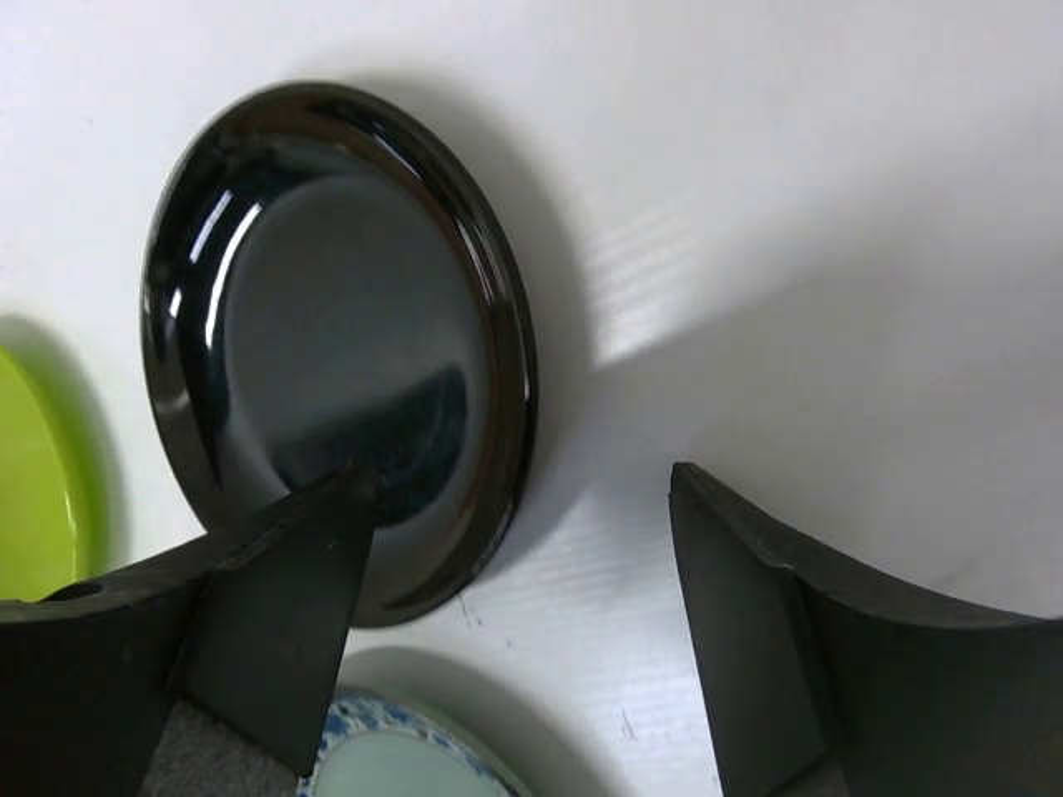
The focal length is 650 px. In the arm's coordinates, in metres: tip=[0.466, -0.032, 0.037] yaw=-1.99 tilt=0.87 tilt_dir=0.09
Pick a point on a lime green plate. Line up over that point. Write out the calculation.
Lime green plate: pixel (45, 532)
Where the gripper would land: (523, 476)
Gap right in the image ≈ -0.264 m
Gap up in the image ≈ -0.064 m
Image right, in the arm's axes = (cos(yaw), sin(yaw)) = (cos(-1.99), sin(-1.99)) = (-0.407, -0.913)
Image up, in the arm's axes = (-sin(yaw), cos(yaw)) = (0.913, -0.407)
Move = gap right · image right + gap up · image up = -0.264 · (-0.407, -0.913) + (-0.064) · (0.913, -0.407) = (0.049, 0.267) m
Goal = tip + move = (0.466, -0.032) + (0.049, 0.267) = (0.515, 0.235) m
Distance to move = √(0.049² + 0.267²) = 0.271 m
Lined up already (within 0.02 m)? 0.271 ≥ 0.02, so no
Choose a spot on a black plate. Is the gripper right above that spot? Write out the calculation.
Black plate: pixel (334, 319)
Where the gripper would land: (523, 476)
Gap right in the image ≈ -0.068 m
Gap up in the image ≈ 0.035 m
Image right, in the arm's axes = (cos(yaw), sin(yaw)) = (cos(-1.99), sin(-1.99)) = (-0.407, -0.913)
Image up, in the arm's axes = (-sin(yaw), cos(yaw)) = (0.913, -0.407)
Move = gap right · image right + gap up · image up = -0.068 · (-0.407, -0.913) + 0.035 · (0.913, -0.407) = (0.060, 0.048) m
Goal = tip + move = (0.466, -0.032) + (0.060, 0.048) = (0.526, 0.016) m
Distance to move = √(0.060² + 0.048²) = 0.077 m
Lined up (within 0.02 m)? 0.077 ≥ 0.02, so no
